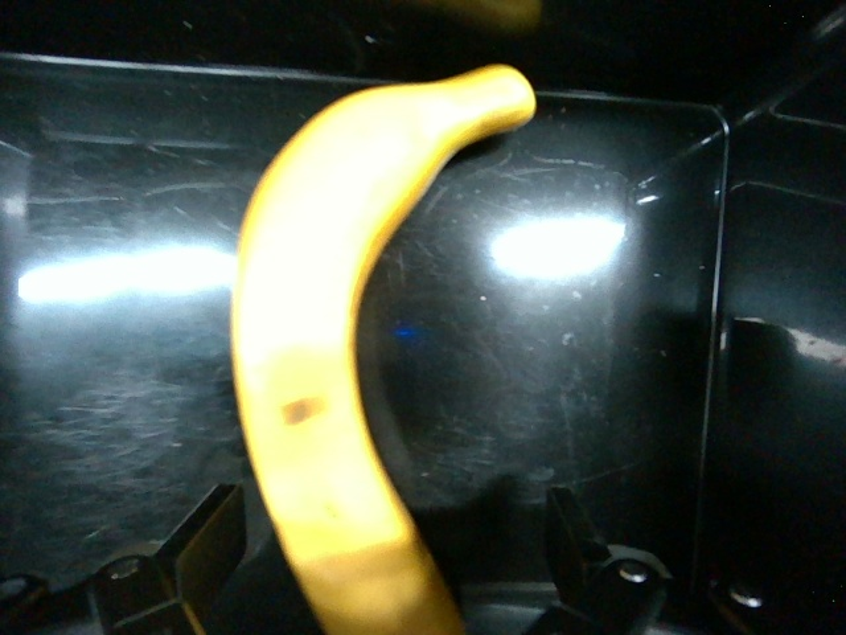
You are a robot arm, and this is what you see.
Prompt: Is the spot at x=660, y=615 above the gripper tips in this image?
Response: no

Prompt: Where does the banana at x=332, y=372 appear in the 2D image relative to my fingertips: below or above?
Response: above

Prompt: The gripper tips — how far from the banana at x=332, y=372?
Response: approximately 2.4 in

